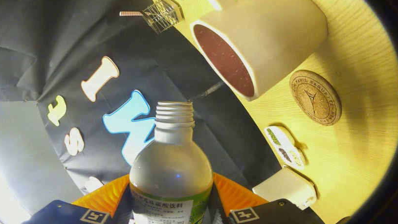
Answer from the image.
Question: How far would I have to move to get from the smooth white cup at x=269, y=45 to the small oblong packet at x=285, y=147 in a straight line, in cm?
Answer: 33.2 cm

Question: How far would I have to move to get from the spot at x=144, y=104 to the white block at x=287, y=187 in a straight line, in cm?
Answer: 66.0 cm

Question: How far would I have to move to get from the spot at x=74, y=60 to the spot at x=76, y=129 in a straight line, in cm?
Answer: 51.7 cm

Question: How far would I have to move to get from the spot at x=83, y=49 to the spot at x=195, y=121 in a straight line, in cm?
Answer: 83.8 cm

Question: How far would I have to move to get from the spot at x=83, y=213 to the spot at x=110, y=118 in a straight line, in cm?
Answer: 77.7 cm

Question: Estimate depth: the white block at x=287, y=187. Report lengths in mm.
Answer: 344 mm

